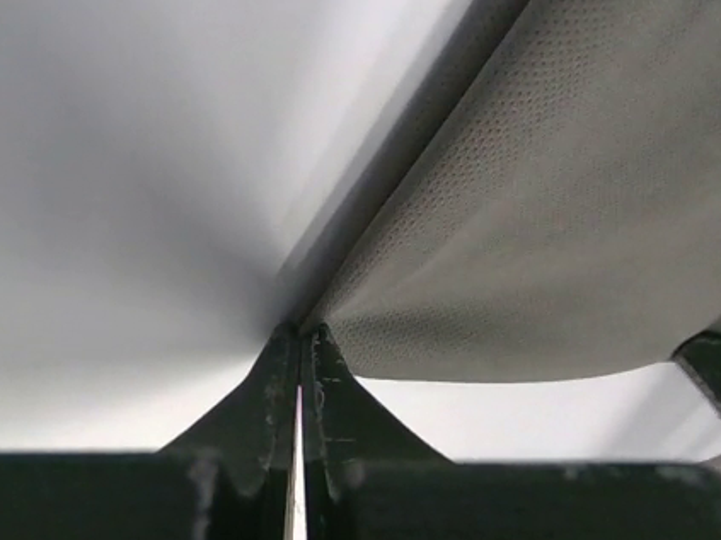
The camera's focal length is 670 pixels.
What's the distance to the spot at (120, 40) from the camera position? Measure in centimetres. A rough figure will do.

About 9 centimetres.

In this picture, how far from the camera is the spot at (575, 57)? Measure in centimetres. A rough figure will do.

About 13 centimetres.

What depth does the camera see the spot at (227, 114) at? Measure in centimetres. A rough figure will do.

About 10 centimetres.

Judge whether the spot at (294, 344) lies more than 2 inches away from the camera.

Yes.

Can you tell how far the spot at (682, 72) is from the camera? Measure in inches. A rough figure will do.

About 6 inches.

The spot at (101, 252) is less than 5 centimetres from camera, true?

No.

